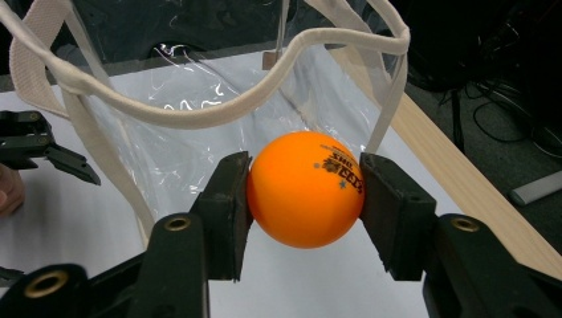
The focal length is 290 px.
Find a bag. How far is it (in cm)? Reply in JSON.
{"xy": [214, 93], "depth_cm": 40.2}
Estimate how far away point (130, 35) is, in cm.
32.5
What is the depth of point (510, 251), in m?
0.349
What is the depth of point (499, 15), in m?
1.374
